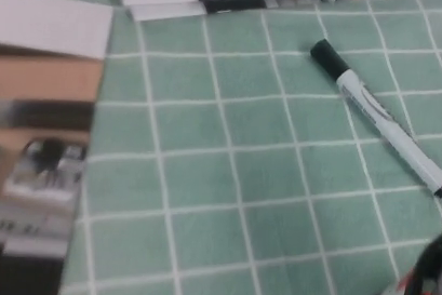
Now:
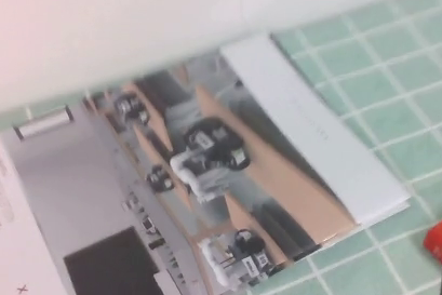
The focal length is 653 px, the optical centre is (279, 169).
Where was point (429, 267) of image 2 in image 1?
out of view
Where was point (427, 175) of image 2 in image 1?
out of view
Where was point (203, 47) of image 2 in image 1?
out of view
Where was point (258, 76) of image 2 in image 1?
out of view
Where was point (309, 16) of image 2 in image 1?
out of view
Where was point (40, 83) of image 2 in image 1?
out of view
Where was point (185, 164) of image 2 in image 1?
out of view
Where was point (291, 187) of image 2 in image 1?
out of view
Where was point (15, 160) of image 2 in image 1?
out of view
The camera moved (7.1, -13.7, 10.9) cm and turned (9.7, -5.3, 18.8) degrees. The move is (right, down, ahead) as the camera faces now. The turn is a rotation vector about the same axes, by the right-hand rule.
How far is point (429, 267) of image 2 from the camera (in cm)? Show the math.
Match in image 1: out of view, so can't triangulate
Depth by eye: about 45.5 cm
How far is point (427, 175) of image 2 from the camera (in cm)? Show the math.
Match in image 1: out of view, so can't triangulate
Depth by eye: about 51.2 cm
